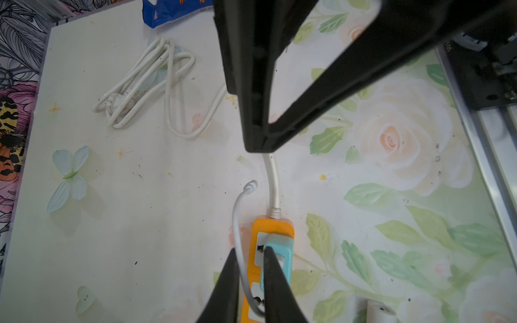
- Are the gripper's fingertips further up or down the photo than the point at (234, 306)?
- up
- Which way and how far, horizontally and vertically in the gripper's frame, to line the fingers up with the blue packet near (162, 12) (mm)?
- left: 166 millimeters, then up: 158 millimeters
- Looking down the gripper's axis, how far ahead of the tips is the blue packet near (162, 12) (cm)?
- about 34.6 centimeters
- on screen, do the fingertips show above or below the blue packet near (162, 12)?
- below
